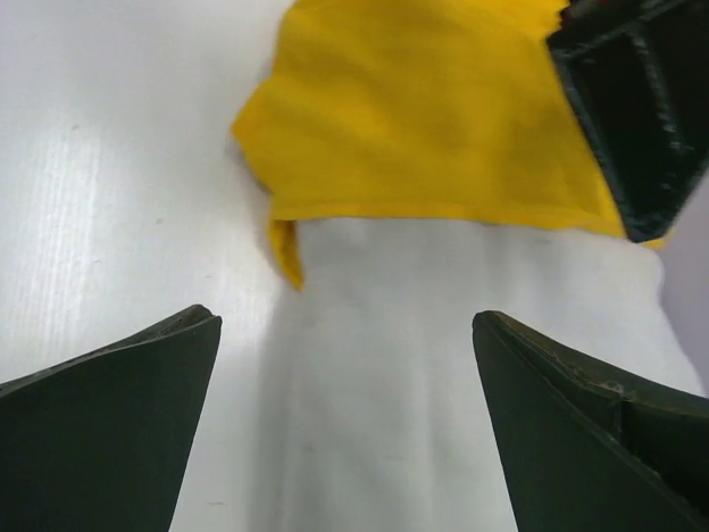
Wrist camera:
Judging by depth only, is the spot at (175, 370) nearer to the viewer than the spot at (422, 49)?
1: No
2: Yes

2

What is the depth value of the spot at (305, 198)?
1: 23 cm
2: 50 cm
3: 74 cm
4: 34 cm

4

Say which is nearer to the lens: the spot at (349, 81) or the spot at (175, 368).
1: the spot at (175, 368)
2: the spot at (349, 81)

1

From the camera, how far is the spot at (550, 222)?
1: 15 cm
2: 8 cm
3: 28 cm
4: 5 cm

3

